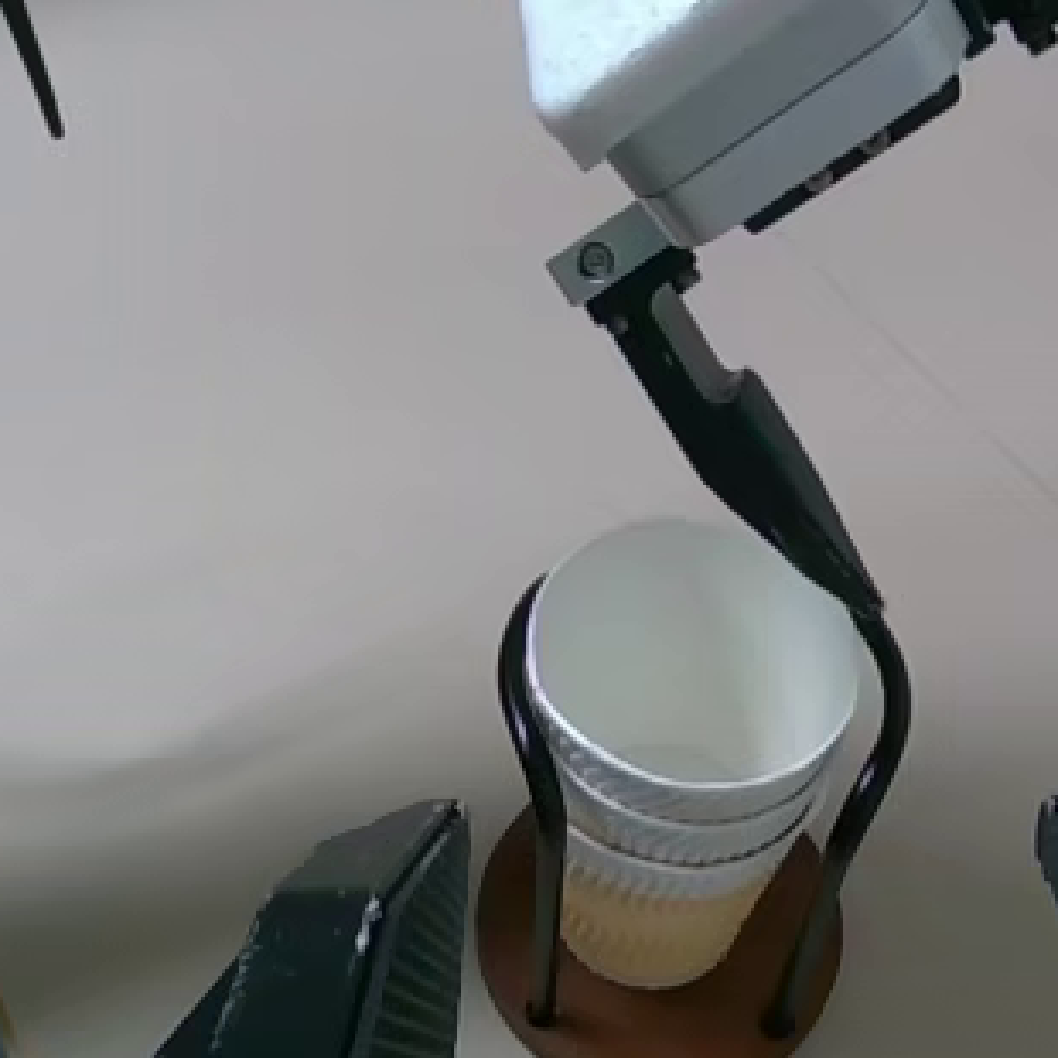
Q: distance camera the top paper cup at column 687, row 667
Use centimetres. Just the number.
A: 30.6
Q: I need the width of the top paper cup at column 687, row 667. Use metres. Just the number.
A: 0.069
